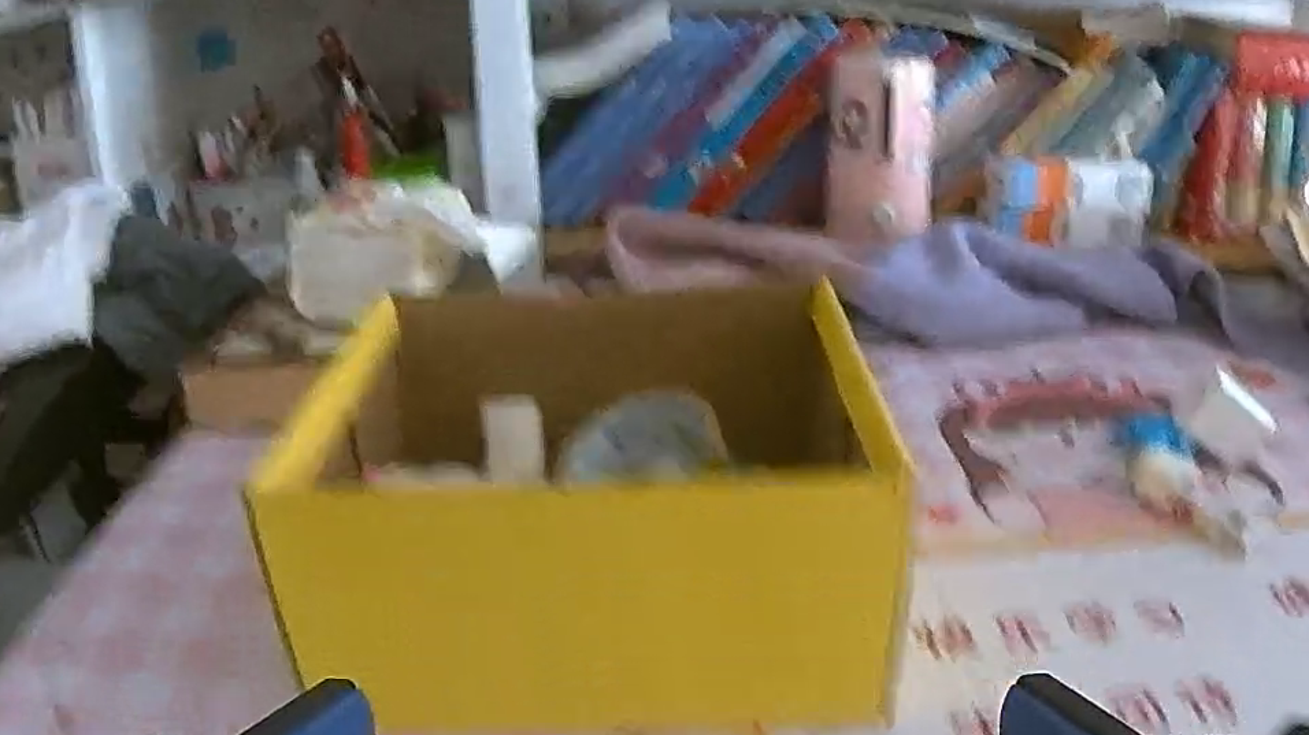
Compared with the cardboard box at (729,598), is the pink case at (881,99) down or up in the picture? Answer: up
With the gripper camera view in mind, would the cardboard box at (729,598) be wider than 50 centimeters? Answer yes or no. Answer: no
Judging by depth from the camera, is the cardboard box at (729,598) farther or closer than the pink case at (881,99)? Answer: closer
